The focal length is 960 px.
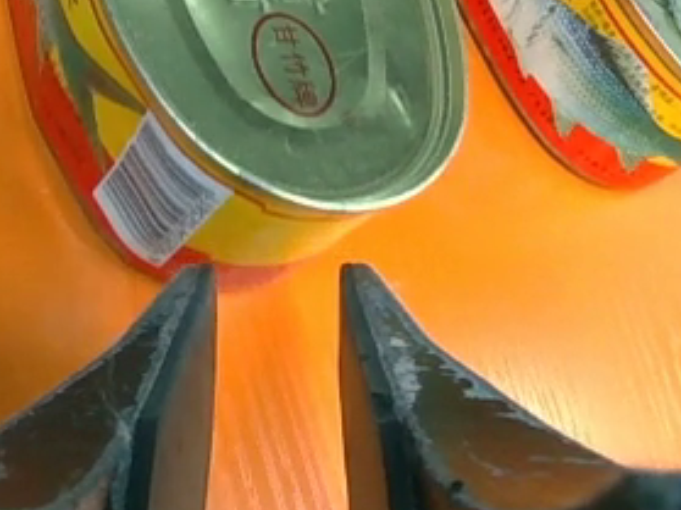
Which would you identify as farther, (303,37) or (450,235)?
(450,235)

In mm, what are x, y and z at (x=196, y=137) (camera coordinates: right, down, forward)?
(-20, -16, 128)

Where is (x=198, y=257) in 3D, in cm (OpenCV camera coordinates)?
(-2.3, 0.0, 15.2)

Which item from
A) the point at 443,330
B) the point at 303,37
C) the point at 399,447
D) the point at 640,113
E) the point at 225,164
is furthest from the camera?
the point at 640,113

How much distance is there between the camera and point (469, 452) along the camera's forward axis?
3.12 inches

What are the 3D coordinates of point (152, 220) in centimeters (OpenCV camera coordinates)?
(-2.9, -0.5, 14.6)

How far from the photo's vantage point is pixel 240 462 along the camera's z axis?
0.162 m

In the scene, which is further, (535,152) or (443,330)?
(535,152)

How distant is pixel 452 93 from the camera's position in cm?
16.1

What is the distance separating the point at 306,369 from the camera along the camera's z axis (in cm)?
17.5

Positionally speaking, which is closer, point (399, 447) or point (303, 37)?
point (399, 447)

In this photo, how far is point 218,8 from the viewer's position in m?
0.144

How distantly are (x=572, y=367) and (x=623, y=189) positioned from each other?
5.6 cm

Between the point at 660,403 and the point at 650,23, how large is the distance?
0.085 meters

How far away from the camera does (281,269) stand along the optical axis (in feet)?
0.590

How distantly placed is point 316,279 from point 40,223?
5.4cm

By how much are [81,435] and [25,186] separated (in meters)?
0.084

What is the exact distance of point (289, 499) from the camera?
164 millimetres

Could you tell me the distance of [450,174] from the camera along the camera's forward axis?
21.5 centimetres

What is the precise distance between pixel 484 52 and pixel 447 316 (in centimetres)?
7.5

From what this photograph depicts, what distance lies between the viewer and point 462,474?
7.3cm

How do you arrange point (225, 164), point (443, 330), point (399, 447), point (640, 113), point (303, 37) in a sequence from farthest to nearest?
point (640, 113) > point (443, 330) > point (303, 37) > point (225, 164) > point (399, 447)

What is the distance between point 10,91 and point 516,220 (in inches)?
4.57
